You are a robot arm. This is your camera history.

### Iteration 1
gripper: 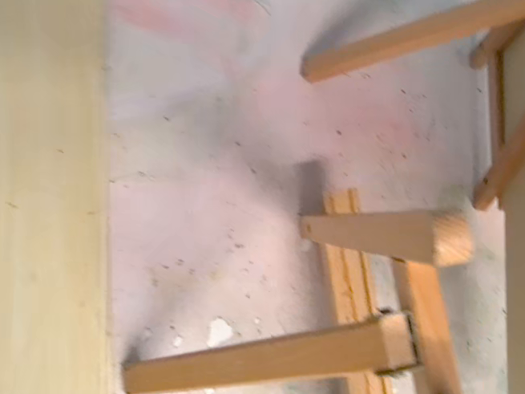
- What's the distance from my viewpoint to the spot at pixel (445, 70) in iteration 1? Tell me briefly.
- It's about 567 millimetres away.
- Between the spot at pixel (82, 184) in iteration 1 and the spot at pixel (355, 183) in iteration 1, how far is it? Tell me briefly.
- Around 235 millimetres.

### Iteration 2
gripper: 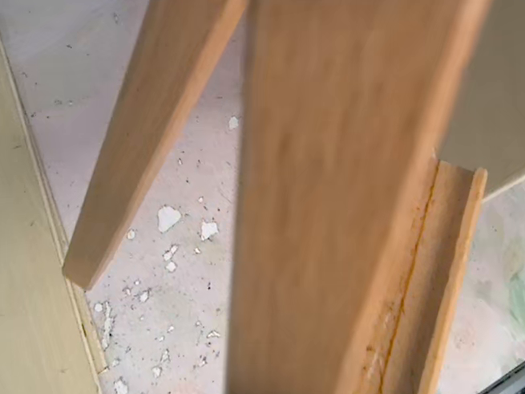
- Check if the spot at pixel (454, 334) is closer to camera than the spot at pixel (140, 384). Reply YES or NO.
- NO.
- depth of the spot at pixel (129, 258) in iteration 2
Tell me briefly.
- The depth is 452 millimetres.
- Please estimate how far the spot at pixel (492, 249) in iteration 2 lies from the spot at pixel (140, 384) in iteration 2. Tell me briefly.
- That's roughly 358 millimetres.
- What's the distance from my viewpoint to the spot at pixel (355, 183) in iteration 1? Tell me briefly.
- I'd estimate 496 millimetres.
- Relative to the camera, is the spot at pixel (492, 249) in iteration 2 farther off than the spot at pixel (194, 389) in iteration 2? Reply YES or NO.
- YES.
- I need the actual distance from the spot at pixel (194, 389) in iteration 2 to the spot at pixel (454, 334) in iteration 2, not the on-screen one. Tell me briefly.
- About 248 millimetres.
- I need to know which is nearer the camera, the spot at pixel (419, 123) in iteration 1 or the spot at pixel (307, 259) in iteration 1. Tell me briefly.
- The spot at pixel (307, 259) in iteration 1 is in front.
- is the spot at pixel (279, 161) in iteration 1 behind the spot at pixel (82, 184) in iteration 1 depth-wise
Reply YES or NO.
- YES.
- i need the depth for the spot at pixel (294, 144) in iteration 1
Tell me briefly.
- Roughly 480 millimetres.
